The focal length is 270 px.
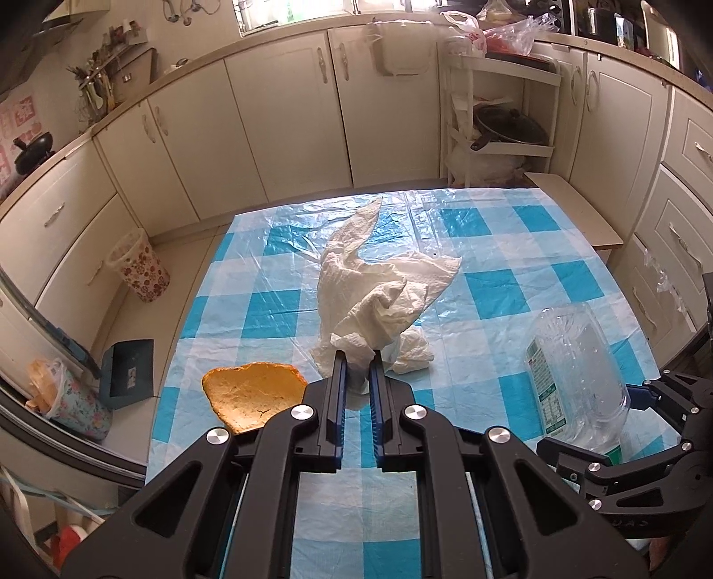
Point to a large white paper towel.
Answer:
(379, 285)

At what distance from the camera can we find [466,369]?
197 millimetres

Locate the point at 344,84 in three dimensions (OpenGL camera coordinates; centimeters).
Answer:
(-3.5, 70.1, -74.8)

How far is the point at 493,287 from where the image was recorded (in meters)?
0.244

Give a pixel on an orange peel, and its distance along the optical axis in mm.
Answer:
[250, 394], 196 mm

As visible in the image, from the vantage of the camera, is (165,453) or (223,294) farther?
(223,294)

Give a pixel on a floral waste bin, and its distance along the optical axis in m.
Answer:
(141, 267), 0.832 m

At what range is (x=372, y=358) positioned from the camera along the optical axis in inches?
4.27

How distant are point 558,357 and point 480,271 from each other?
11.7 cm

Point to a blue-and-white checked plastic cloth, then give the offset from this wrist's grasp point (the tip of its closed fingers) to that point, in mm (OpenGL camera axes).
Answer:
(490, 276), offset (137, 48, -122)

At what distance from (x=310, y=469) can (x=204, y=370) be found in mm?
202

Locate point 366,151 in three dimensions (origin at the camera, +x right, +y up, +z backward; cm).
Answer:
(4.3, 52.7, -95.4)

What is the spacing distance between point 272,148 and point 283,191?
0.196 metres

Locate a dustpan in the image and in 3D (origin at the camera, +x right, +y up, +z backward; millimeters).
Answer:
(129, 372), at (-792, -292, -692)

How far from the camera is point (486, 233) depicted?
0.295m

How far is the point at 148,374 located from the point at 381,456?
0.972 meters

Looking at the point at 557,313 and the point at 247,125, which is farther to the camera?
the point at 247,125

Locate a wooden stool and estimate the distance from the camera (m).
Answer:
(575, 209), 0.569 m

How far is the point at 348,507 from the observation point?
140 mm

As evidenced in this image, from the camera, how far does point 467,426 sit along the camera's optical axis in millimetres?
167

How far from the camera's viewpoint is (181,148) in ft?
2.773

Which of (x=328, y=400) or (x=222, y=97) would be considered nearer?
(x=328, y=400)

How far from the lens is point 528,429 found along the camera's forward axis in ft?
0.505
